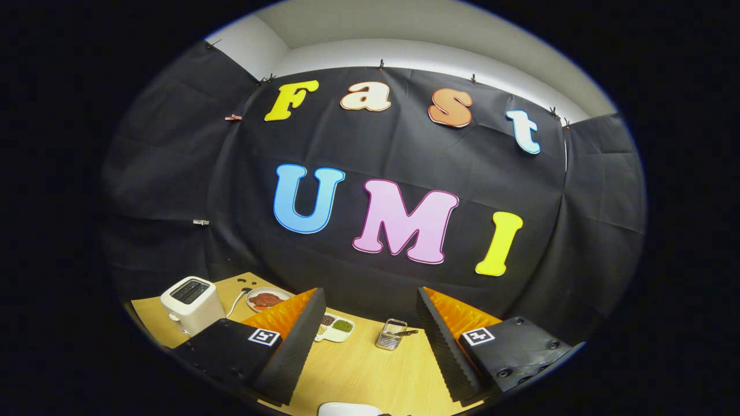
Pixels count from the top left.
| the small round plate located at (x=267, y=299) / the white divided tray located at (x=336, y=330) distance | 31.5 cm |
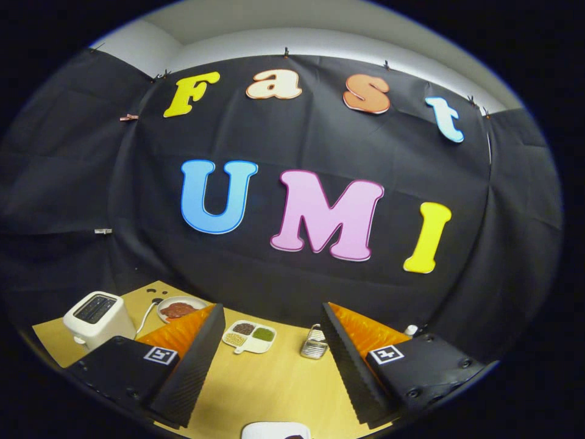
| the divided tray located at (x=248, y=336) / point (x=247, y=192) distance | 56.4 cm |
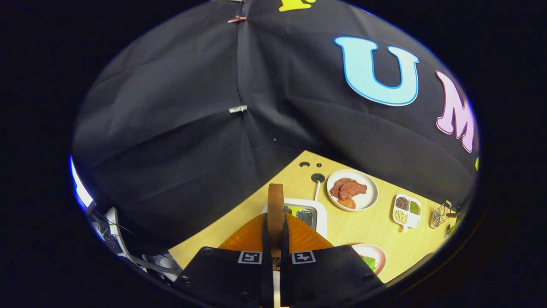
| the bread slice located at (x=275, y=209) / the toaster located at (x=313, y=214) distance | 14.0 cm |
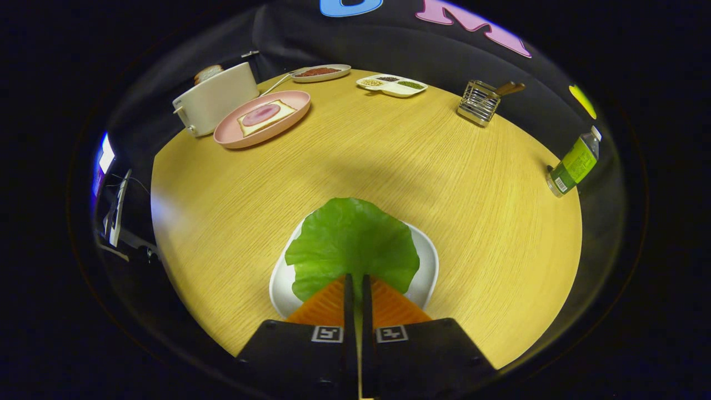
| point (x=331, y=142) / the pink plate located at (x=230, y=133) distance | 22.8 cm |
